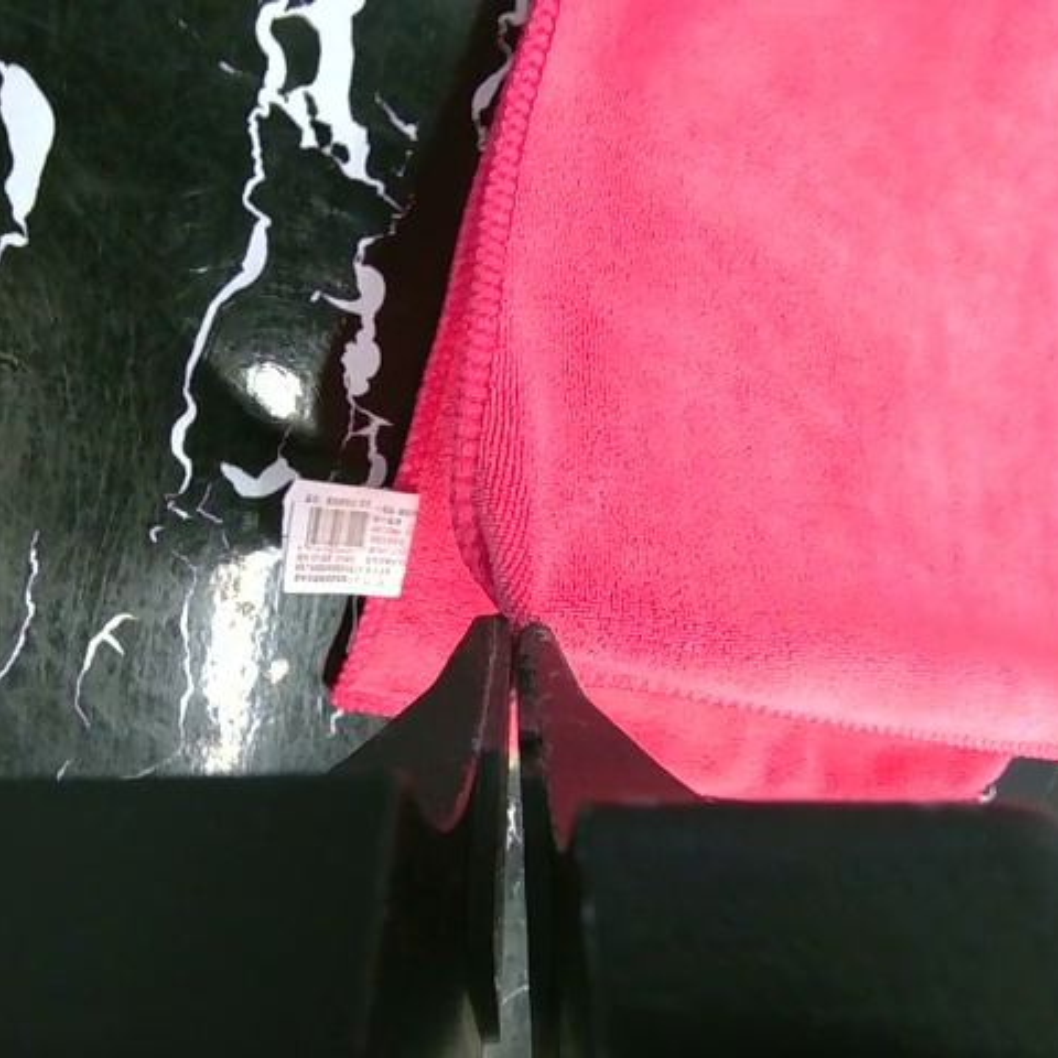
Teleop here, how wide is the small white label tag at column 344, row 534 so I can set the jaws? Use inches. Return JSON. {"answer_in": 1}
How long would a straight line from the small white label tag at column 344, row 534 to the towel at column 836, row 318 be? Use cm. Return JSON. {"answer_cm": 13}
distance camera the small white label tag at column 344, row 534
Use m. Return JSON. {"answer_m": 0.20}
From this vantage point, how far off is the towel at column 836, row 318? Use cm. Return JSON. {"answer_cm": 22}
